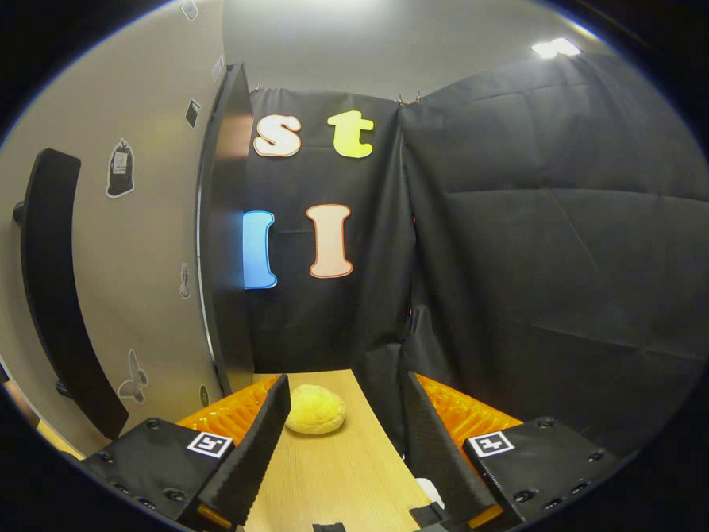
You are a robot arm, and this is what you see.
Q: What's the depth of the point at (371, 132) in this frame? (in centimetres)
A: 96.6 centimetres, roughly.
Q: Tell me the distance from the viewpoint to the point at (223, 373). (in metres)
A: About 0.351 metres from the camera.
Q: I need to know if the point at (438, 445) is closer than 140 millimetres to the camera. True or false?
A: true
